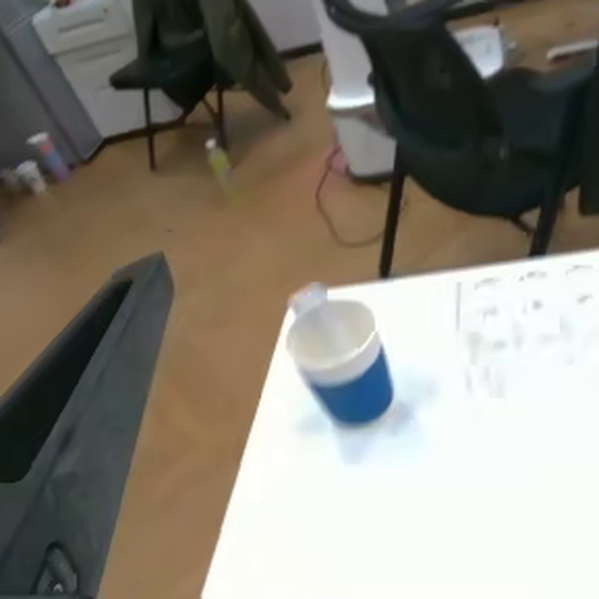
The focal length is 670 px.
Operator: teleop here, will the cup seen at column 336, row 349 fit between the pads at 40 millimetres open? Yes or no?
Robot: No
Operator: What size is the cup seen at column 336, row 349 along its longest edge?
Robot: 107 millimetres
